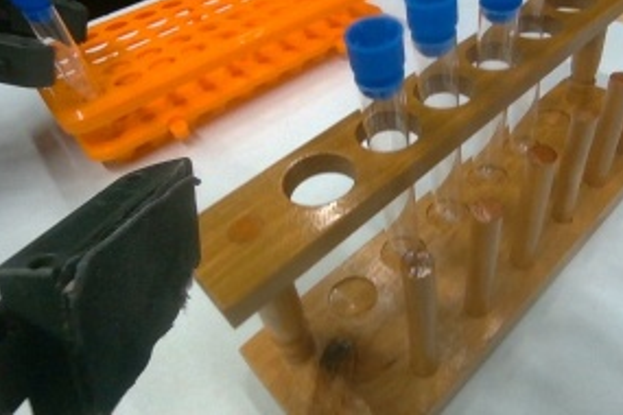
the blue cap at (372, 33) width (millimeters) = 14
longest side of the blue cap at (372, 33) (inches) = 0.9
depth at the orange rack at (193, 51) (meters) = 0.313
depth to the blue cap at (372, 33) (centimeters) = 13.0
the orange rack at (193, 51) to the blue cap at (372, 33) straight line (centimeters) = 22.0
